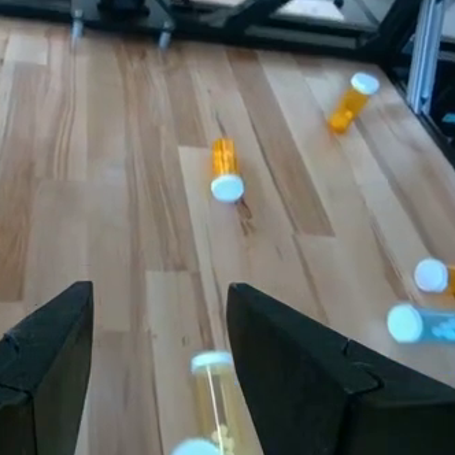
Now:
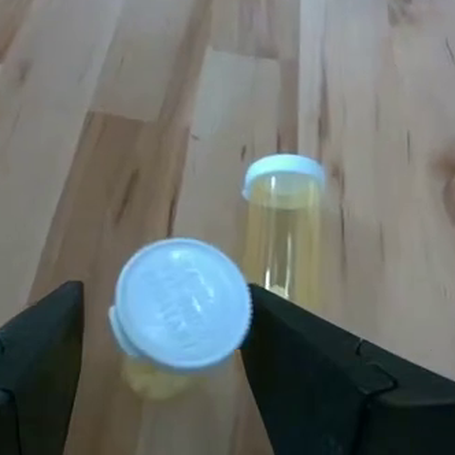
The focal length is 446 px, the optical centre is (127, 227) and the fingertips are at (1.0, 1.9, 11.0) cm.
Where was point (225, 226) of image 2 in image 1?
[186, 397]
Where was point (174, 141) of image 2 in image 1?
[144, 342]
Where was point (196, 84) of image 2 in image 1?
[146, 297]
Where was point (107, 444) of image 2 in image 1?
out of view
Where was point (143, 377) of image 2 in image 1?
out of view
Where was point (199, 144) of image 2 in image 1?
[158, 340]
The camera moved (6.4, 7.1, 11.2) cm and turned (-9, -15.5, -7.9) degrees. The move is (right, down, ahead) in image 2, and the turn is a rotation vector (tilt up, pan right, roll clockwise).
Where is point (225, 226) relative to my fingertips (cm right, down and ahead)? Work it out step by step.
Match in image 1: (186, 397)
Lens distortion: small
Without the rotation = (186, 397) rotated by (9, 15.5, 7.9) degrees = (290, 344)
Parallax in y = 344 - 226 = 118 px
Pixels from centre = 344 - 227 = 117 px
Depth = (focal length · move down - pixels from centre · move ahead) / parallax = (446 · 7.1 - 117 · 11.2) / 118 = (3166.6 - 1310.4) / 118 = 1856.2 / 118 = 15.7 cm
Right of the camera = (x - centre x) · depth / focal length = (225 - 127) · 15.7 / 446 = 3.4 cm
Down from the camera = (y - centre y) · depth / focal length = (226 - 227) · 15.7 / 446 = 0.0 cm
Offset = (right, down, depth) - fingertips = (3.4, 0.0, 15.7) - (1.0, 1.9, 11.0) = (2.4, -1.9, 4.7) cm
Between the fingers? no
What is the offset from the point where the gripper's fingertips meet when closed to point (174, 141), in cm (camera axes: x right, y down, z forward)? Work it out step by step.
Match in image 1: (144, 342)
Lens distortion: small
Without the rotation = (144, 342) rotated by (9, 15.5, 7.9) degrees = (255, 282)
Parallax in y = 282 - 141 = 141 px
Pixels from centre = 282 - 227 = 55 px
Depth = (focal length · move down - pixels from centre · move ahead) / parallax = (446 · 7.1 - 55 · 11.2) / 141 = (3166.6 - 616) / 141 = 2550.6 / 141 = 18.1 cm
Right of the camera = (x - centre x) · depth / focal length = (174 - 127) · 18.1 / 446 = 1.9 cm
Down from the camera = (y - centre y) · depth / focal length = (141 - 227) · 18.1 / 446 = -3.5 cm
Offset = (right, down, depth) - fingertips = (1.9, -3.5, 18.1) - (1.0, 1.9, 11.0) = (0.9, -5.4, 7.1) cm
Between the fingers? no
